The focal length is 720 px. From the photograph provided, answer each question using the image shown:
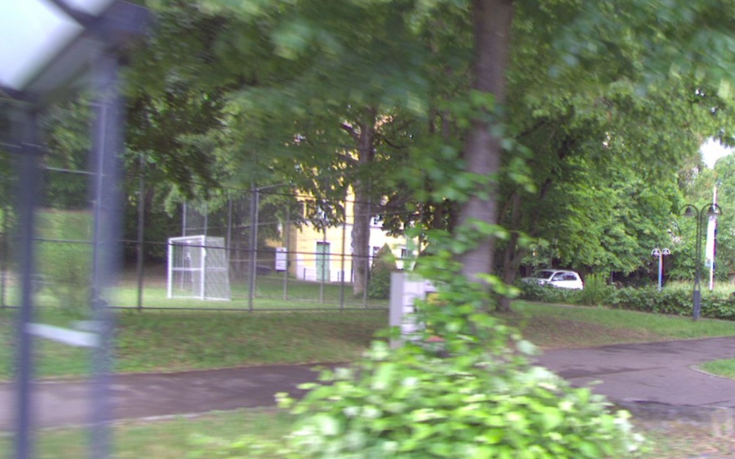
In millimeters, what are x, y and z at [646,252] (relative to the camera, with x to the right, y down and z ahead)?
(21365, 1701, 53430)

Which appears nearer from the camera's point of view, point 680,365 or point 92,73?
point 92,73

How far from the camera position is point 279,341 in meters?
12.2

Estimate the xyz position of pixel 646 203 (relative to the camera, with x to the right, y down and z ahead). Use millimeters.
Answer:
(21894, -1967, 54990)

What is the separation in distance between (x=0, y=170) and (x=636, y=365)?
10.6 m

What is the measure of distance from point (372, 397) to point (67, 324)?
798 cm

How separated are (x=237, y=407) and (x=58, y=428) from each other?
177cm

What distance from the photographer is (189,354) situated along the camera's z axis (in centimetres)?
1089

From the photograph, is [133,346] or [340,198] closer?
[133,346]

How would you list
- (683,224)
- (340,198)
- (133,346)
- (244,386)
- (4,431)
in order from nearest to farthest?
(4,431) < (244,386) < (133,346) < (340,198) < (683,224)

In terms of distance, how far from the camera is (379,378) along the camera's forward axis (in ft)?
15.6

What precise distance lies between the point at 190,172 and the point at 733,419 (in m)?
25.2

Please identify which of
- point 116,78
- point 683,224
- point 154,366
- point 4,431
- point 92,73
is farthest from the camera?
point 683,224

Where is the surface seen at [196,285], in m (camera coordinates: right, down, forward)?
(-6.16, 2.02, 26.92)

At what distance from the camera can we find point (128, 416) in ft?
22.8

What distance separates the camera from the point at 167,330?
11.7m

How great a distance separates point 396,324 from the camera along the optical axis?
17.8 ft

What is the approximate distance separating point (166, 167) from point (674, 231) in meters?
54.1

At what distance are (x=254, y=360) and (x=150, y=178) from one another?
525 centimetres

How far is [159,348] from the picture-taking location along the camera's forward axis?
10867mm

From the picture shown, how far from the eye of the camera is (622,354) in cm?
1360

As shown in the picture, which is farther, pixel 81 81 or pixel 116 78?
pixel 81 81

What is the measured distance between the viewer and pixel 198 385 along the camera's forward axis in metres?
8.79
